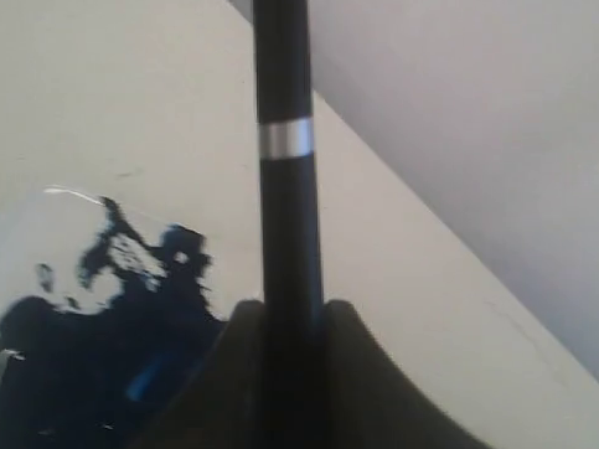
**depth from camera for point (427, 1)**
58.3 centimeters

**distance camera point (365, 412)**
8.3 centimeters

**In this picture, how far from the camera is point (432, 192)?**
66.7 centimeters

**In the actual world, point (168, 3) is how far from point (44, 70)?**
19.4 centimeters

